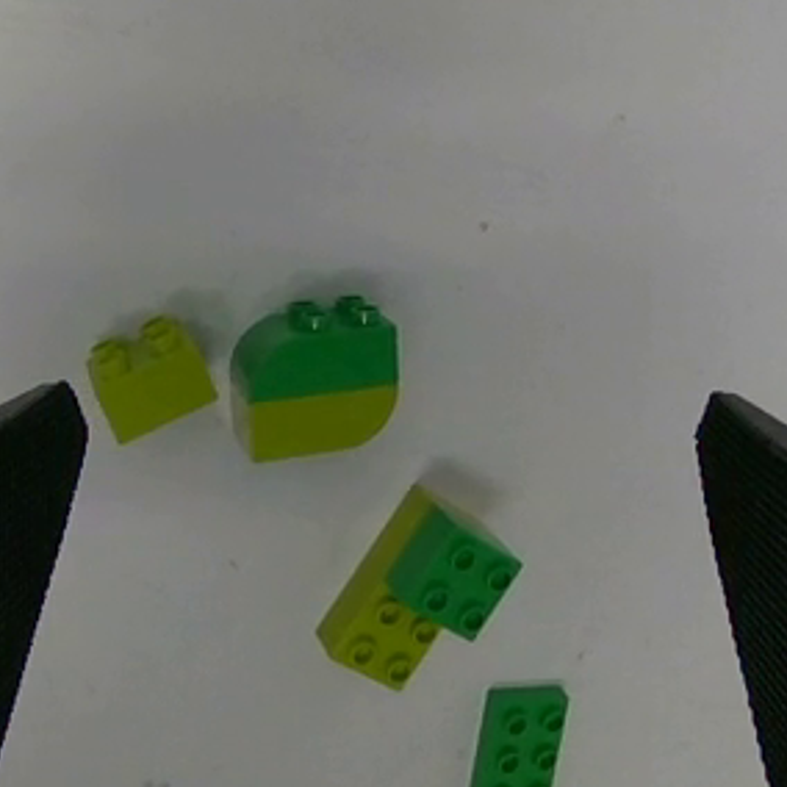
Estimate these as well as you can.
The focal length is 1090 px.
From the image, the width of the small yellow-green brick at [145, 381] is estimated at 3.1 centimeters.
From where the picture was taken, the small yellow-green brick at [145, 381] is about 31.3 centimeters away.
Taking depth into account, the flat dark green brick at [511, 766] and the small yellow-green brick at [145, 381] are 21.8 centimeters apart.
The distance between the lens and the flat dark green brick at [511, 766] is 41.2 centimeters.
